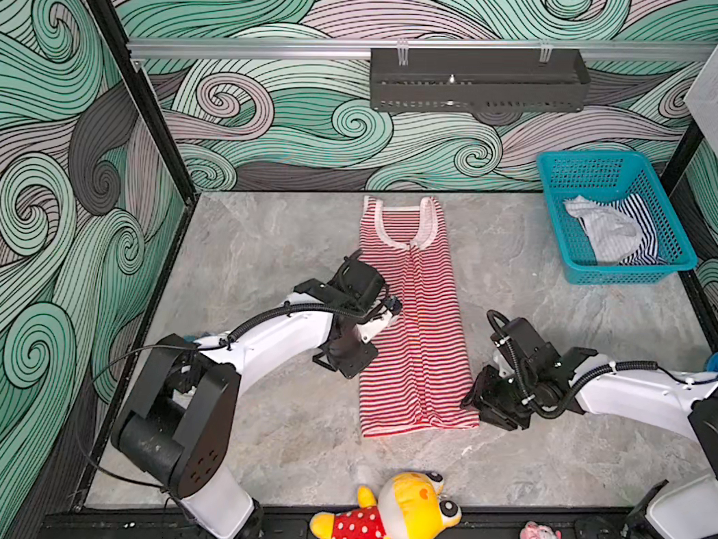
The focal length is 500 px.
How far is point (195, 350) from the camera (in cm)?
49.1
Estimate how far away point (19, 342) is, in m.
0.736
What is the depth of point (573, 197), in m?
1.196
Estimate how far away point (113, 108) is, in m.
0.970
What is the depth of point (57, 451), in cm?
81.1
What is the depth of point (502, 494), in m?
0.804
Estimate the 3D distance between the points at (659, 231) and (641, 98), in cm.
28.8
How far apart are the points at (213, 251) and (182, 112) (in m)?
0.315
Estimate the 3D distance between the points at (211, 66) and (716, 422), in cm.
102.3
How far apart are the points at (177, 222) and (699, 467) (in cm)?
120.4
